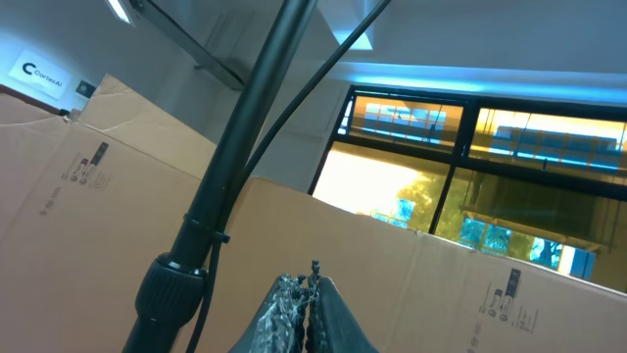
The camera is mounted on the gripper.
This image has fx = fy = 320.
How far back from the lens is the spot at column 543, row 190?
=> 8.7 feet
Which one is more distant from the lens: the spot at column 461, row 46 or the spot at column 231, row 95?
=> The spot at column 231, row 95
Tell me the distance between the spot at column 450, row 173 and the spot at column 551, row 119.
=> 3.1 feet
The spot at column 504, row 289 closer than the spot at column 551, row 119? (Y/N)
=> Y
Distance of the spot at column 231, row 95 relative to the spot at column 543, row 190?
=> 12.6 feet
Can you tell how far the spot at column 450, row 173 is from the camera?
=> 9.9 feet
